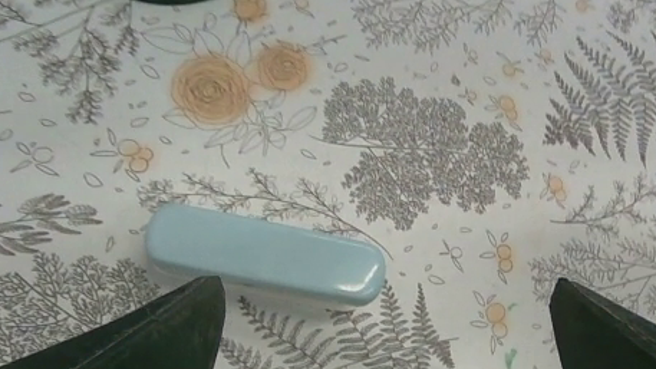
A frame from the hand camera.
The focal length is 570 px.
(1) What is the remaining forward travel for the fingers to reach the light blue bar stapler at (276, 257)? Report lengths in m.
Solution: approx. 0.061 metres
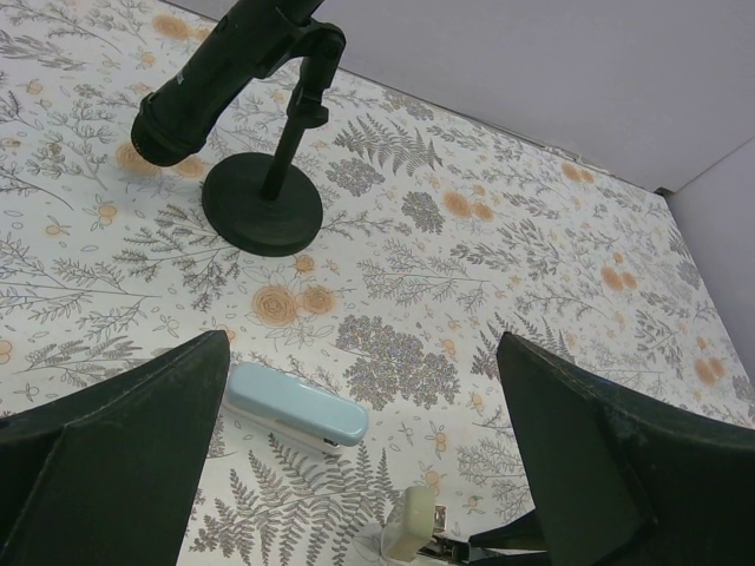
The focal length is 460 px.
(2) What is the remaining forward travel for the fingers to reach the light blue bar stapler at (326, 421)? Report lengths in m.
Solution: approx. 0.052 metres
